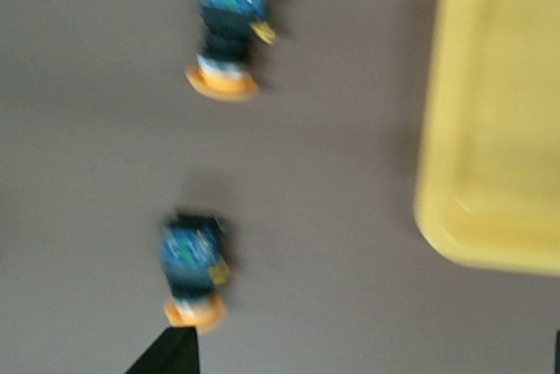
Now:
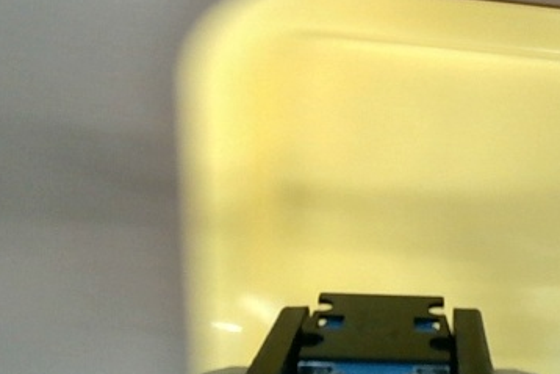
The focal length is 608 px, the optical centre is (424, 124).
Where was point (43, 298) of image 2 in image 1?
[314, 54]
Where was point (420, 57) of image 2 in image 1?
out of view
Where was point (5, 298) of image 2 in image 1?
[290, 53]
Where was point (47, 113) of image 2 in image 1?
out of view
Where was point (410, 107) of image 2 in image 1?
out of view
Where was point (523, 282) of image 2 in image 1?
out of view
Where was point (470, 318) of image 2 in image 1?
on the gripper
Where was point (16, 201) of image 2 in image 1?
out of view
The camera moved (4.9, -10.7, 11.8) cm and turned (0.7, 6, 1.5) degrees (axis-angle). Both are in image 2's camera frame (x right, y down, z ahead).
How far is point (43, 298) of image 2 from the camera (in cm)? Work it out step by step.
Match in image 1: (314, 54)
Lens distortion: too large to triangulate
Depth by eye ≈ 24.4 cm
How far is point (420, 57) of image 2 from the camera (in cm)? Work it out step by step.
Match in image 1: out of view, so can't triangulate
Depth by eye ≈ 21.3 cm
